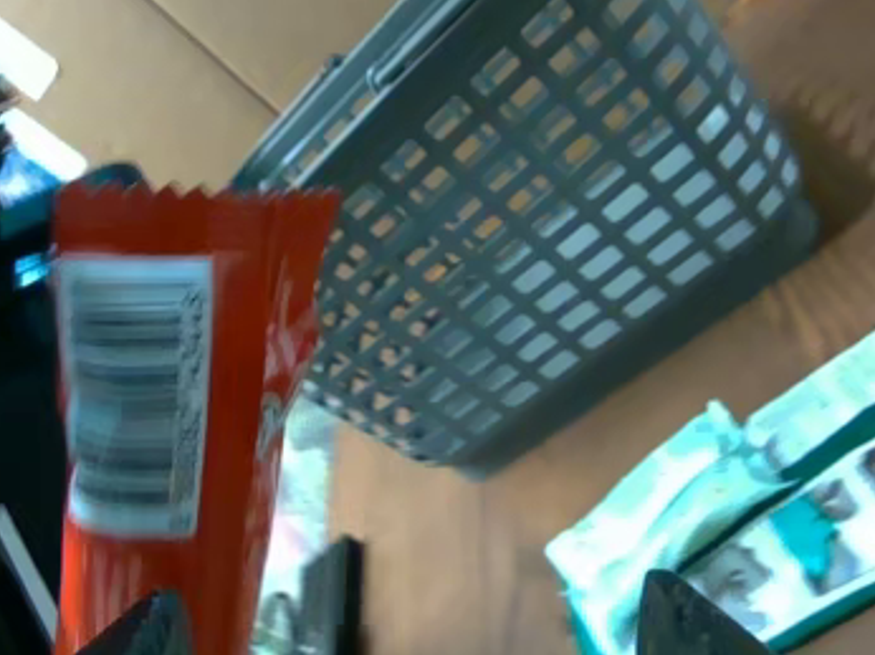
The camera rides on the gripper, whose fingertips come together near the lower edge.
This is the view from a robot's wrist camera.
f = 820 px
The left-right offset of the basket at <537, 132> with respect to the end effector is 8 cm to the right.
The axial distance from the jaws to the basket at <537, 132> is 40 cm.
